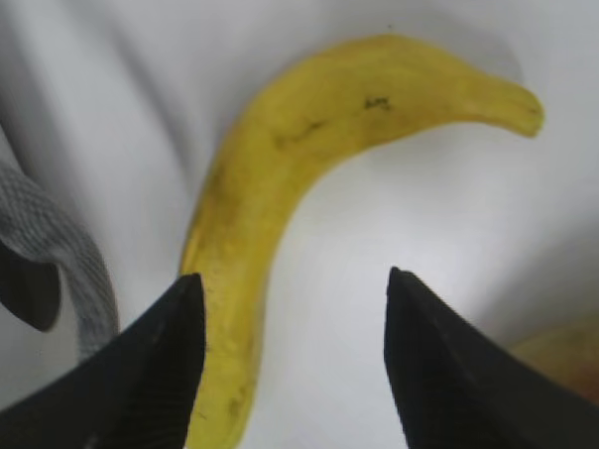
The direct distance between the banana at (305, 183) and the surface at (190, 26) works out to 0.08 metres.
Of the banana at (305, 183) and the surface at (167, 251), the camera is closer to the banana at (305, 183).
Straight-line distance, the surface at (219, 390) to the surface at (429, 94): 0.13 metres.
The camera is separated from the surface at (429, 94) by 0.14 metres.
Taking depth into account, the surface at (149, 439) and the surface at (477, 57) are 0.15 metres apart.
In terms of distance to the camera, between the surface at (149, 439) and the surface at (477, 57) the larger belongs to the surface at (477, 57).
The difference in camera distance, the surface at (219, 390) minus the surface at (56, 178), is -0.03 metres.
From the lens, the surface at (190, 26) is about 0.19 metres away.
